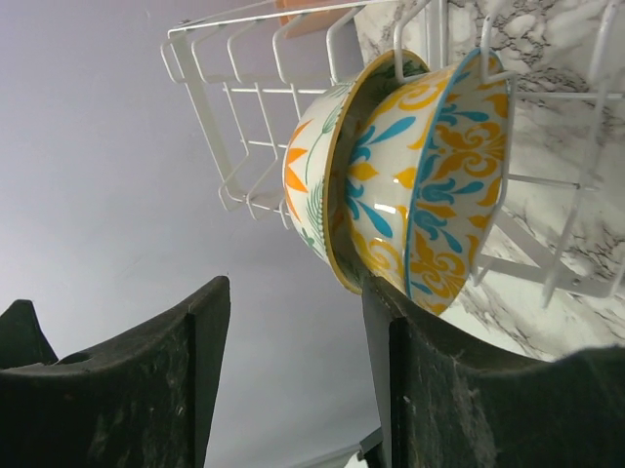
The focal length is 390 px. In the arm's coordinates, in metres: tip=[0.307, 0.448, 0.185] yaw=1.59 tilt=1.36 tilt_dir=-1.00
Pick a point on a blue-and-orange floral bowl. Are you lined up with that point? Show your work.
Blue-and-orange floral bowl: pixel (439, 175)
Going straight down, the gripper lands at: (381, 260)
Gap right in the image ≈ -0.040 m (measured in the arm's xy plane; from this camera angle, the point appears right of the landing spot)
Gap up in the image ≈ -0.061 m (measured in the arm's xy plane; from this camera angle, the point appears above the landing spot)
Image right, in the arm's axes = (cos(yaw), sin(yaw)) = (cos(1.59), sin(1.59)) = (-0.019, 1.000)
Image up, in the arm's axes = (-sin(yaw), cos(yaw)) = (-1.000, -0.019)
Move = gap right × image right + gap up × image up = -0.040 × (-0.019, 1.000) + (-0.061) × (-1.000, -0.019) = (0.062, -0.039) m
Goal = tip + move = (0.307, 0.448) + (0.062, -0.039) = (0.369, 0.409) m
Length of the move = √(0.062² + (-0.039)²) = 0.073 m
Lined up (within 0.02 m)? 0.073 ≥ 0.02, so no
